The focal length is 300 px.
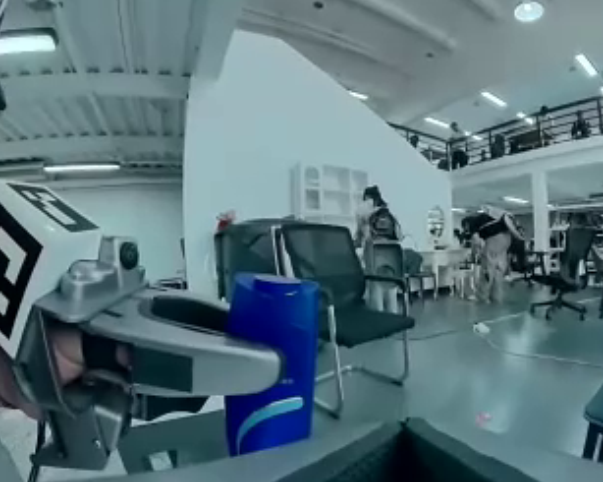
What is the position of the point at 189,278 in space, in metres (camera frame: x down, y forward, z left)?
(0.299, 2.616, 0.956)

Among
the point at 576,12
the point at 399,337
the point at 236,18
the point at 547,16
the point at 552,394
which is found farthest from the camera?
the point at 547,16

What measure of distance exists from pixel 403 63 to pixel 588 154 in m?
5.168

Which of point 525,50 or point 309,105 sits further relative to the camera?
point 525,50

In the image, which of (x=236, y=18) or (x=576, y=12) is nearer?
(x=236, y=18)

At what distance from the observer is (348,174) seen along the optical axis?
3912mm

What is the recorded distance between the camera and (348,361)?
2087 millimetres

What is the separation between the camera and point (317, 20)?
6.122m

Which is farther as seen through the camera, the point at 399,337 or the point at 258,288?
the point at 399,337

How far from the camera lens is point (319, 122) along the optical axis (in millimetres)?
3829

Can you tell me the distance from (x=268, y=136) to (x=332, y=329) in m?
2.645

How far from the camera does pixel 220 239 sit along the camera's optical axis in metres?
2.484

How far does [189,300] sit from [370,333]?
4.040 feet

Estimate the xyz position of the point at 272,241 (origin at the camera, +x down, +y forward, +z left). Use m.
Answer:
(-0.001, 2.303, 0.219)

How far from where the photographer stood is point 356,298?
5.991 feet

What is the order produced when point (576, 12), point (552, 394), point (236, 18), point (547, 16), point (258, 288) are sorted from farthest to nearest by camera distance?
point (547, 16)
point (576, 12)
point (236, 18)
point (552, 394)
point (258, 288)

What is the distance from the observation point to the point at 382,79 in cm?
752.8

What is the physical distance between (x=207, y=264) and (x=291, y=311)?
8.663 feet

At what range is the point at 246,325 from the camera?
176 millimetres

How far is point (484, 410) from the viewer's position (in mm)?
1126

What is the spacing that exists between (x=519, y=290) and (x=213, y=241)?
14.695 ft

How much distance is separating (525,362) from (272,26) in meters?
7.769

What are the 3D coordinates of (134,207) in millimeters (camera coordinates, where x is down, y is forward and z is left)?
(-573, 5074, 2800)
